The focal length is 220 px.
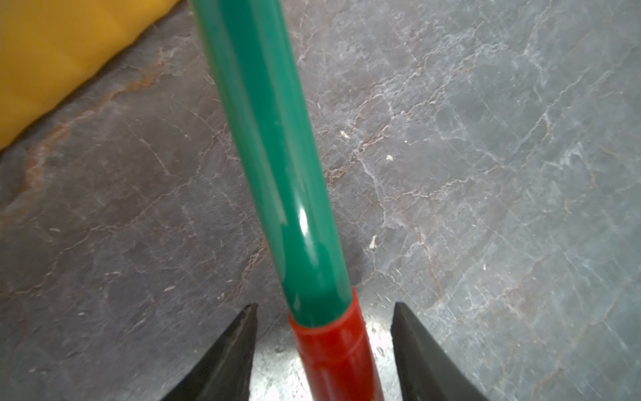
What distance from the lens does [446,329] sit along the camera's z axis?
130 mm

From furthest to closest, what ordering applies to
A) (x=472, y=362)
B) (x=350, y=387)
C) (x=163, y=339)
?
1. (x=472, y=362)
2. (x=163, y=339)
3. (x=350, y=387)

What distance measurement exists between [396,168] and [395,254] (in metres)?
0.047

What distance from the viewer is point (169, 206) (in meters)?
0.112

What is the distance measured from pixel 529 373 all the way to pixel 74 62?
273 millimetres

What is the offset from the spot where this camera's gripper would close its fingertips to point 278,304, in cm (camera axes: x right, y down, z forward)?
(-2.3, 0.2, 2.1)

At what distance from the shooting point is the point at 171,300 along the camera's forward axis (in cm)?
10.8

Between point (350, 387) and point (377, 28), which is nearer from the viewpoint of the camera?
point (350, 387)

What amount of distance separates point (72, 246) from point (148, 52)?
96 millimetres

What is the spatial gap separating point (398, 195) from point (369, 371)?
8.5 centimetres

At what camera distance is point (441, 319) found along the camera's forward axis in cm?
13.0

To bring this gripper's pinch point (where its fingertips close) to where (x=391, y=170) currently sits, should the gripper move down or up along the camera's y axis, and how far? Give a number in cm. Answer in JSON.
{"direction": "up", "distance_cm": 6.5}

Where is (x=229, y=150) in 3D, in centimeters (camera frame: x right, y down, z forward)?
(-4.9, -2.3, 11.9)

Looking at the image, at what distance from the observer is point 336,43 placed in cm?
13.5

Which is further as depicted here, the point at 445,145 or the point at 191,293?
the point at 445,145

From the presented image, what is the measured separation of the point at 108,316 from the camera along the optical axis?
4.06 inches

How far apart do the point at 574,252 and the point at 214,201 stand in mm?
230

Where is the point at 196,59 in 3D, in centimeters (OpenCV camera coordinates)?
(-6.8, -6.8, 12.0)

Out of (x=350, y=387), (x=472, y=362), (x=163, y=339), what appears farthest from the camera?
(x=472, y=362)

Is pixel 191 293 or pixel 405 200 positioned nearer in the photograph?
pixel 191 293

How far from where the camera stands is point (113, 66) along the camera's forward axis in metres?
0.113

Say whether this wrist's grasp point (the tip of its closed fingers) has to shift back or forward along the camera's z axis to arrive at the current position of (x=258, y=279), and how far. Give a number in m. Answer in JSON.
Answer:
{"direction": "forward", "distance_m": 0.020}

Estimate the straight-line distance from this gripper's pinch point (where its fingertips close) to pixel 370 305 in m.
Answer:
0.039

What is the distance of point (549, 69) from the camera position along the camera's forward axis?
161 millimetres

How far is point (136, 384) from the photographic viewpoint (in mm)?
103

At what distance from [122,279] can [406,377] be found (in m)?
0.127

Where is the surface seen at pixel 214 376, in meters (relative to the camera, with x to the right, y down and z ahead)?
(-0.029, 0.046, 0.060)
